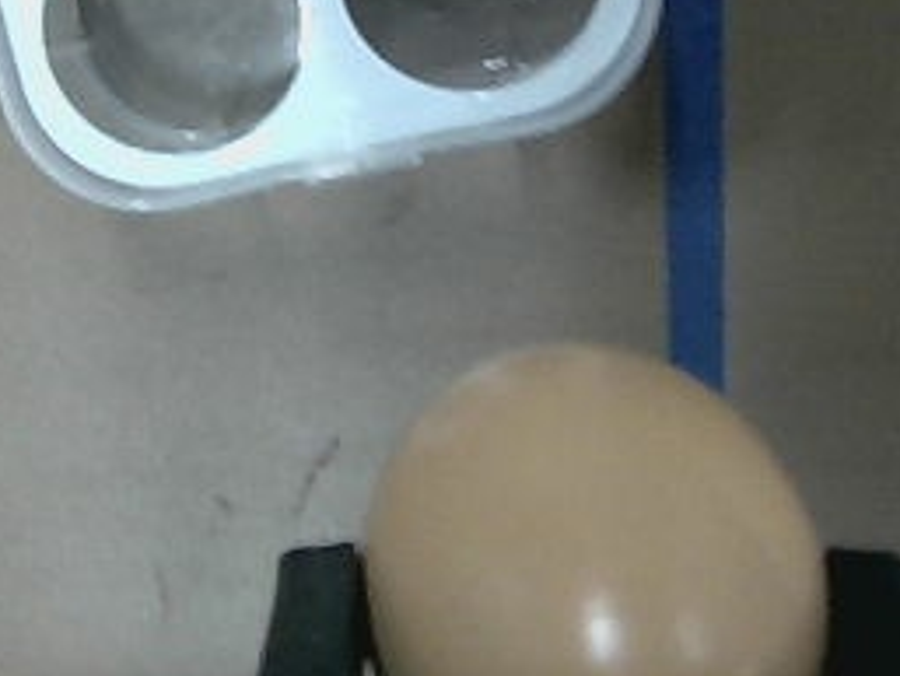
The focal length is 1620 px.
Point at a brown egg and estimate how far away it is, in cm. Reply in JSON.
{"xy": [600, 583], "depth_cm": 13.3}
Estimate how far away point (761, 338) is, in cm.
28.5
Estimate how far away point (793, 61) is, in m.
0.27
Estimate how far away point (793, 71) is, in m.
0.27
